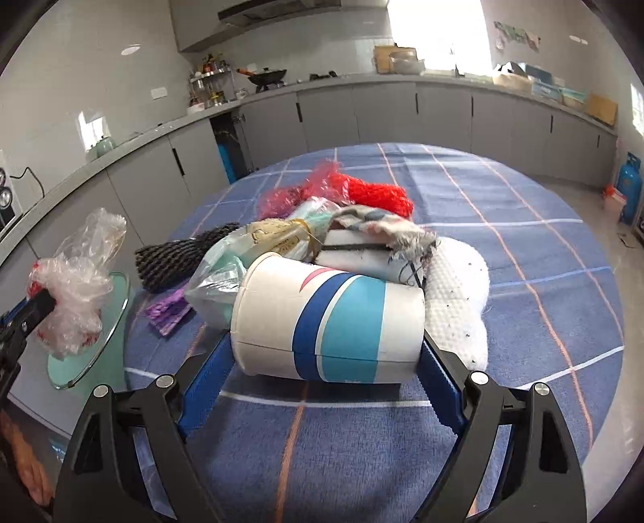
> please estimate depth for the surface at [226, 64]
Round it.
Around 1.6 m
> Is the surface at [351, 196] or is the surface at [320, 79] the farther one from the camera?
The surface at [320, 79]
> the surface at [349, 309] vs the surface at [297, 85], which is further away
The surface at [297, 85]
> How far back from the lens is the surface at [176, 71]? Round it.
Around 1.4 m
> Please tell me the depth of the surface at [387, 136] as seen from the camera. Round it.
Around 1.5 m
